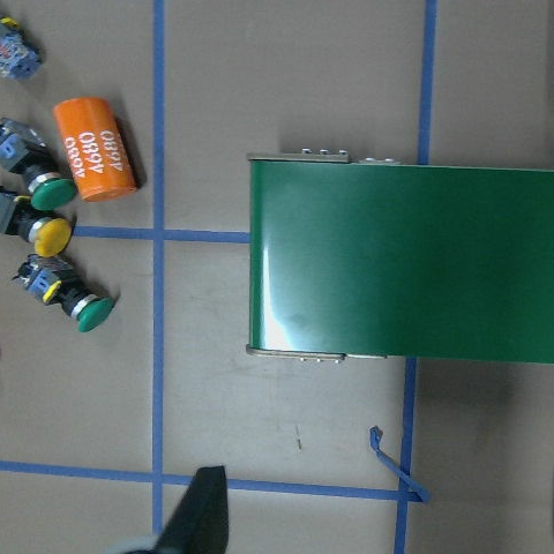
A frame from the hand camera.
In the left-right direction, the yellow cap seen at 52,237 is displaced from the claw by 278 mm left.
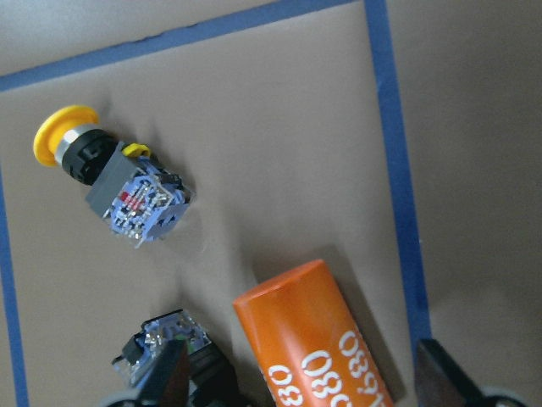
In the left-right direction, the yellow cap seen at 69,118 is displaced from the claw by 115 mm left.
